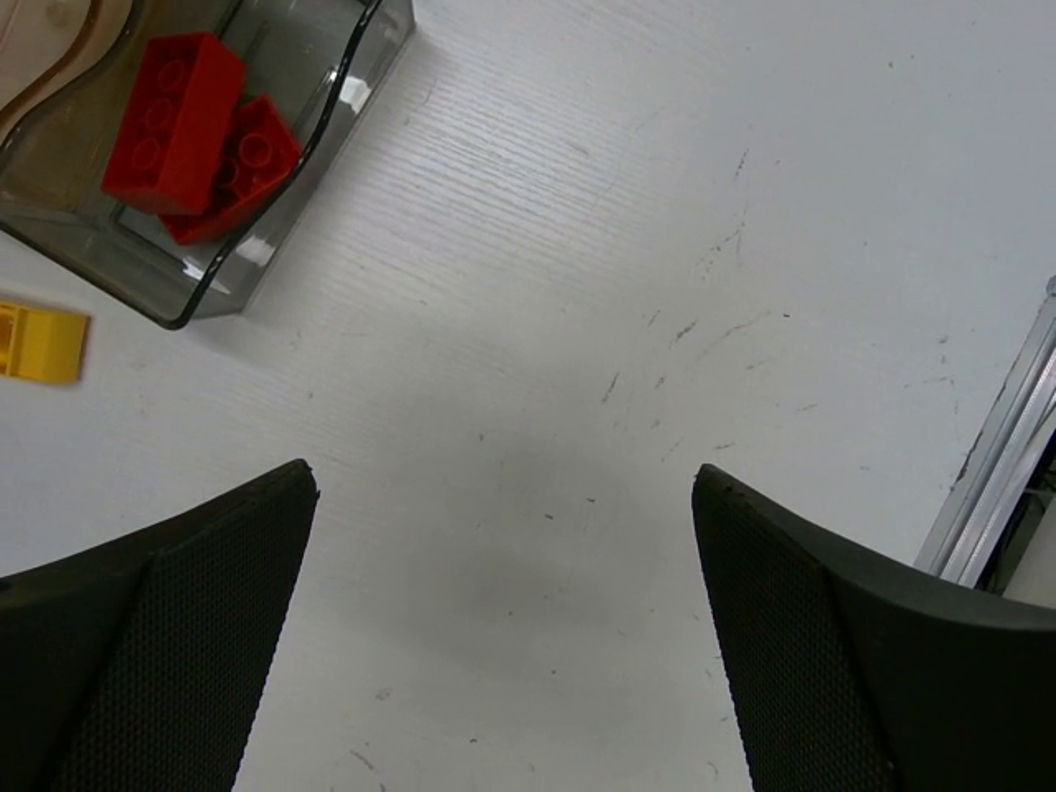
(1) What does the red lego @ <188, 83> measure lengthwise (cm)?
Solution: Around 6.8 cm long.
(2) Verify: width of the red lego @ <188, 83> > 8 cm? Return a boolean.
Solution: False
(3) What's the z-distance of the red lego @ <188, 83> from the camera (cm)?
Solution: Around 23.0 cm.
